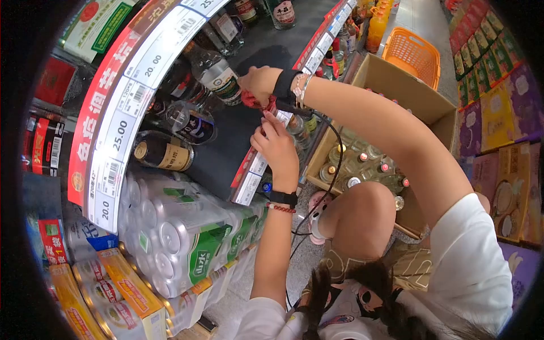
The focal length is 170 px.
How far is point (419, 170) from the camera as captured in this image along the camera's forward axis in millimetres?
153

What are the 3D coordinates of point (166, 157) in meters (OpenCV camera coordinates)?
(-0.278, -0.041, 0.327)

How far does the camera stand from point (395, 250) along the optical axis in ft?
1.558

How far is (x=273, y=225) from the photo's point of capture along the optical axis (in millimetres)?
343

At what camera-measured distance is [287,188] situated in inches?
13.93

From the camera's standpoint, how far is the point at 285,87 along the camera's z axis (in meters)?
0.228

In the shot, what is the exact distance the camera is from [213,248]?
1.023 feet

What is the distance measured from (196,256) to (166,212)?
3.70 inches

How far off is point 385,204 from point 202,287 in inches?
18.30

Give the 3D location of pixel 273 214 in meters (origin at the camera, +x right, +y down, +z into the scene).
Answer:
(-0.029, 0.081, 0.348)

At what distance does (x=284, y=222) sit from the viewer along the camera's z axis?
1.138 feet

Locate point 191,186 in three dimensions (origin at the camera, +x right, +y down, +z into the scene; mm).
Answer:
(-238, 29, 380)

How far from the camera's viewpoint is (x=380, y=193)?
312mm

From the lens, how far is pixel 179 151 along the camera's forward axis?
0.361 metres
